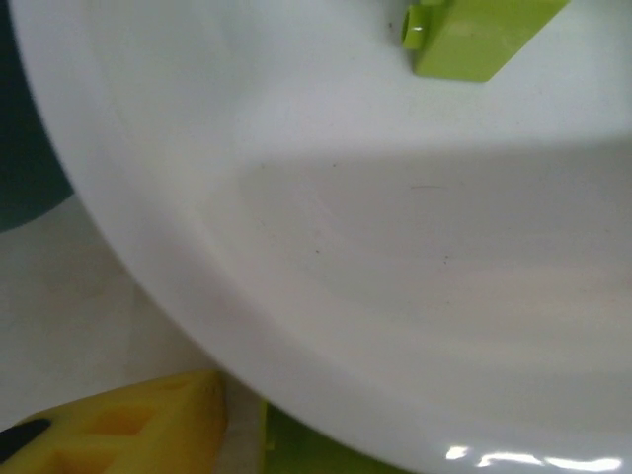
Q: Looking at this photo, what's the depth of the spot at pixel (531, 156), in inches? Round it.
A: About 4 in
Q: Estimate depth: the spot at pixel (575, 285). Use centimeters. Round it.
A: About 10 cm
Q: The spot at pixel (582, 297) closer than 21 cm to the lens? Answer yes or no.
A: Yes
